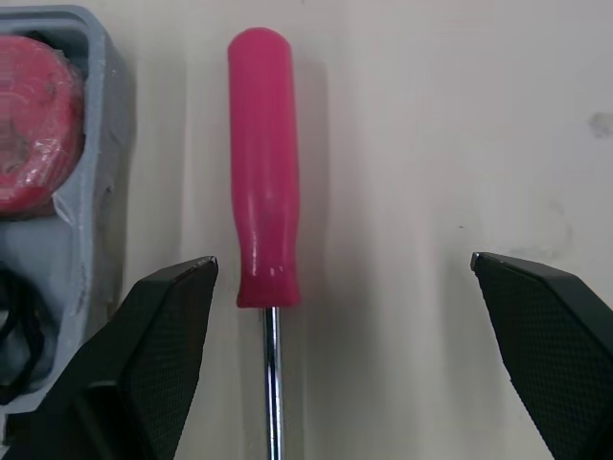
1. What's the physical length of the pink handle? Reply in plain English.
About 9cm, I think.
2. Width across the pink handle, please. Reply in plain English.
About 2cm.
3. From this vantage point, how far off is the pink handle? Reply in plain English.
11cm or so.
